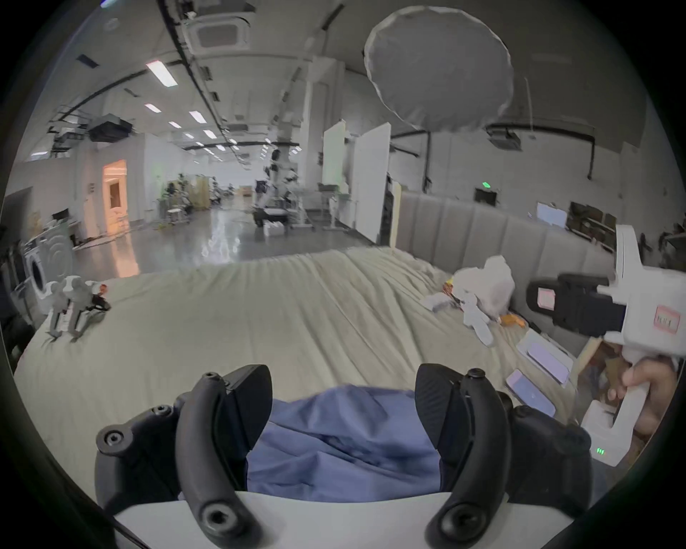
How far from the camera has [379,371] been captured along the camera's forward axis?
1.240 feet

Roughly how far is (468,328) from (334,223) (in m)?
3.743

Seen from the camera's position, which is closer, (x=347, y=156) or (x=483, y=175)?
(x=347, y=156)

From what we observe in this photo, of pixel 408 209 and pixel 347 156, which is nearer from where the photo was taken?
pixel 408 209

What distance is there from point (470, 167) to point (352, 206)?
202.71 inches

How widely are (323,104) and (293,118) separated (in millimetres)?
1438

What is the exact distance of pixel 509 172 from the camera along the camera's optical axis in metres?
4.188

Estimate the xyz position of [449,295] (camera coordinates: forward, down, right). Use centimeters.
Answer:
(67.6, 7.4, 38.9)

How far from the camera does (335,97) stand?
4456mm

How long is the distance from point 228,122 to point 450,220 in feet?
25.591

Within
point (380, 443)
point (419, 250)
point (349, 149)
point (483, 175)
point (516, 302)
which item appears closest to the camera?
point (380, 443)

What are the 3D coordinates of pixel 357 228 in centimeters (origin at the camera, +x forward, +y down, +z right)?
(352.0, -82.2, 24.8)

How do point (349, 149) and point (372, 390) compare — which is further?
point (349, 149)

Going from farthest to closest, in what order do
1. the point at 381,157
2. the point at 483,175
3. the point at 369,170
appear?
the point at 483,175
the point at 369,170
the point at 381,157

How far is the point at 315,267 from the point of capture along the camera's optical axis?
834 mm

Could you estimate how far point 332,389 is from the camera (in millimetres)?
329

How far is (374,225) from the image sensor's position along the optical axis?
114.98 inches

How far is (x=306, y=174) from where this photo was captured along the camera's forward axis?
16.738 ft

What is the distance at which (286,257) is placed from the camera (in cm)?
91.6

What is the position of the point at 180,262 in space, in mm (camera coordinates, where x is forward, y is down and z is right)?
(2076, -157, -2121)

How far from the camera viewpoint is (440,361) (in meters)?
0.403

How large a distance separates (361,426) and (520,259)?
74.2cm

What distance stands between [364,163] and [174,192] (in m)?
5.104
